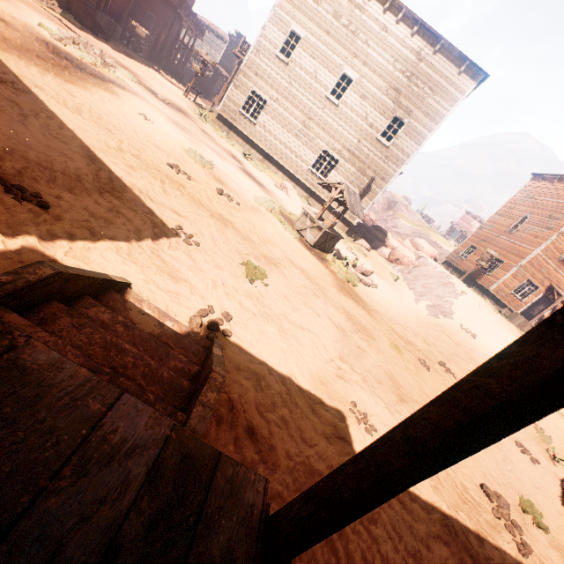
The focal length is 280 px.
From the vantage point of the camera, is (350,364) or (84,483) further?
(350,364)

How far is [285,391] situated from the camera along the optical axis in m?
3.32

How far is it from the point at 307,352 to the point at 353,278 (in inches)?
269

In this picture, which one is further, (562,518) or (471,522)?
(562,518)

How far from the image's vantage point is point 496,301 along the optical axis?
22.6 metres

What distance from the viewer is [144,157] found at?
628 centimetres

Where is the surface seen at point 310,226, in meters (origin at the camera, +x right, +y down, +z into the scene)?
(1.05, -2.04, 10.30)

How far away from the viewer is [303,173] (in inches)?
742

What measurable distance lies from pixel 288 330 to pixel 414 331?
764 cm

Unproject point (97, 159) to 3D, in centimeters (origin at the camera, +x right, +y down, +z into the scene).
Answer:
(-316, -210, 482)

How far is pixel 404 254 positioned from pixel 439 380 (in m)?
15.8

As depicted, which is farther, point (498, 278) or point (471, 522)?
point (498, 278)

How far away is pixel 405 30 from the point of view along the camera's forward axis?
50.9ft

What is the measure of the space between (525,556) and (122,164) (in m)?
8.81

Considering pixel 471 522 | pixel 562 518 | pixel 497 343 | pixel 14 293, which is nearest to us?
pixel 14 293

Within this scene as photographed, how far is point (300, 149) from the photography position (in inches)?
727

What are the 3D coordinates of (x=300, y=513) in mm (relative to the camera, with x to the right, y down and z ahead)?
(72, 920, 1122)

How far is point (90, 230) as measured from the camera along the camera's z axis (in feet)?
11.0

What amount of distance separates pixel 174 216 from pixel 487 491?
6899 millimetres

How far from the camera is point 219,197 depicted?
7.40 meters

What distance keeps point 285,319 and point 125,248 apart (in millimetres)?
2544

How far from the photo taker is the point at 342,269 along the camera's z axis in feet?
35.0

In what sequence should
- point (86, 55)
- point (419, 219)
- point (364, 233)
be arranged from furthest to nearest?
point (419, 219)
point (364, 233)
point (86, 55)
